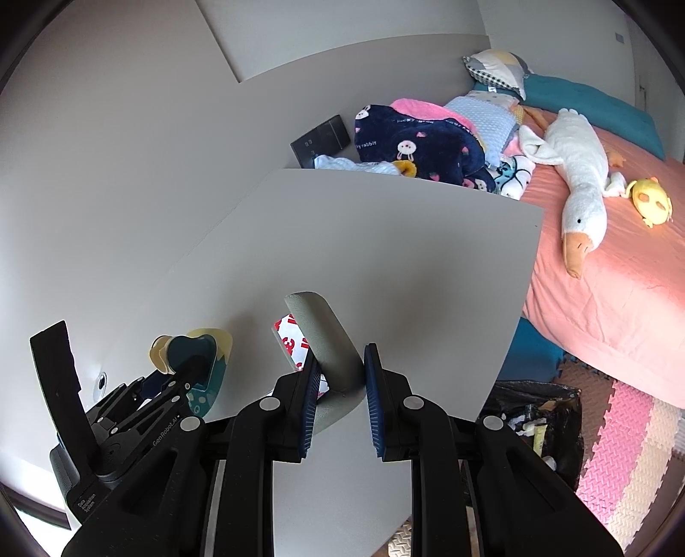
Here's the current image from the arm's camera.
Input: Estimate, in the real 3D scene, the distance from the trash bag @ column 540, row 411 to the spot at pixel column 545, row 203. No need to be exact. Answer in a sentence.
Output: As the crow flies, the trash bag @ column 540, row 411 to the spot at pixel column 545, row 203 is 0.65 meters.
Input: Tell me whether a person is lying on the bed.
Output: No, nobody is.
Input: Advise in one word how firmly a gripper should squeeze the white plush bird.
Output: Gently
Input: From where this photo was taken, how far away is the trash bag @ column 540, row 411? No need to be exact. Answer in a sentence.
Output: In camera coordinates, the trash bag @ column 540, row 411 has a depth of 0.61 meters.
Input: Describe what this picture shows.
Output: A black gripper reaches over a grey tabletop towards a grey-green rounded object with a red-and-white patterned part, with a bin lined with a black bag below and a pink bed holding plush toys and fabric behind.
